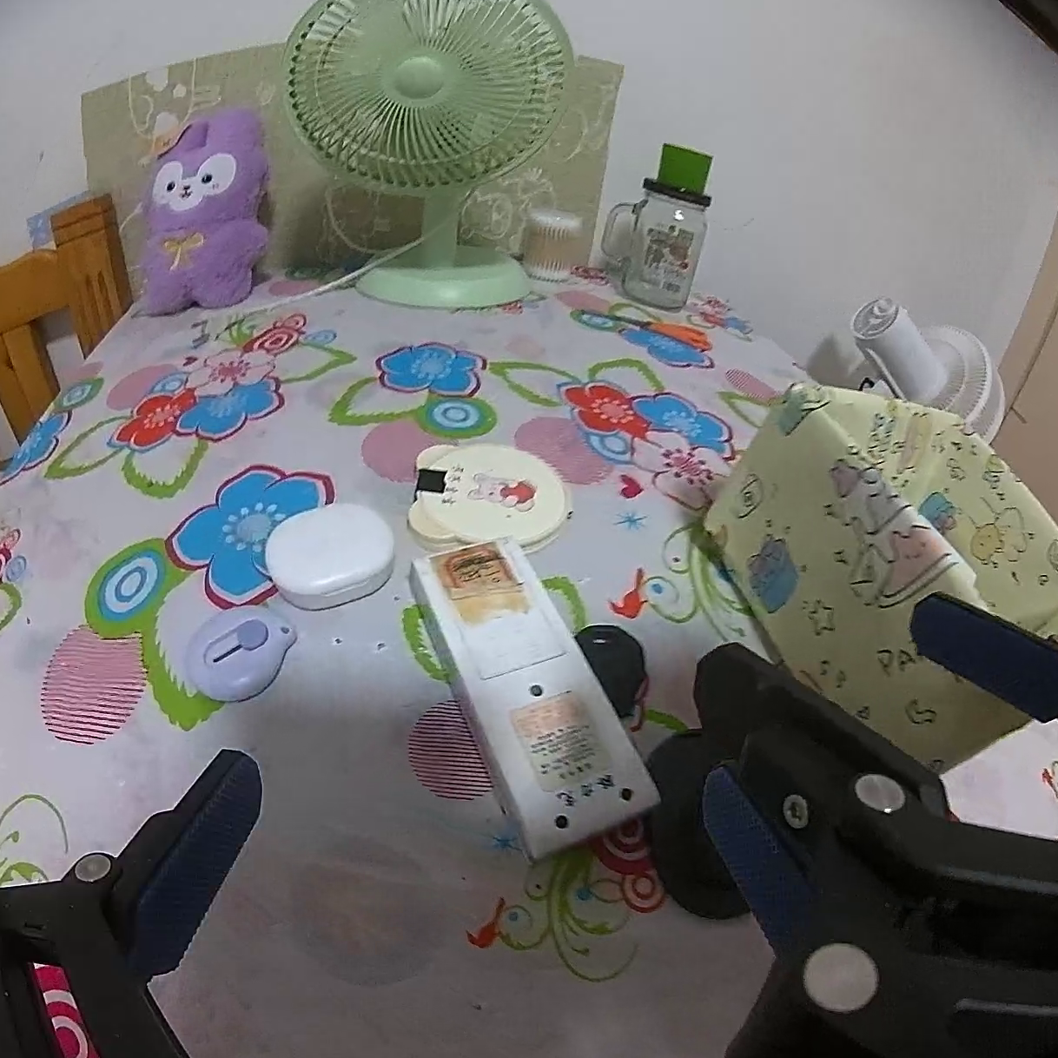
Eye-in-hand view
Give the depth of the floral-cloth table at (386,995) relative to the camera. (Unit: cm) 12.6cm
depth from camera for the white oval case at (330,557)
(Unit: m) 0.208m
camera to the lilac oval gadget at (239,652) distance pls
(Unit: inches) 7.3in
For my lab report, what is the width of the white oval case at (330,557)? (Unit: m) 0.053m
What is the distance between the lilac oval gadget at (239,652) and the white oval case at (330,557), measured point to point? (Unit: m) 0.053m
